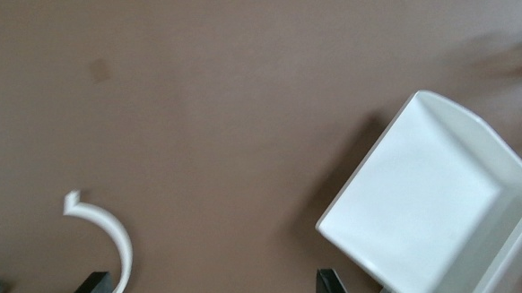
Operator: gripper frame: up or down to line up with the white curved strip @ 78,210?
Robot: Move down.
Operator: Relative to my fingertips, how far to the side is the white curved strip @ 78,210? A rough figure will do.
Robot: Should be 20 cm to the left.
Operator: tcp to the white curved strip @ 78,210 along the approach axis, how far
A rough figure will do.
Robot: 29 cm forward.
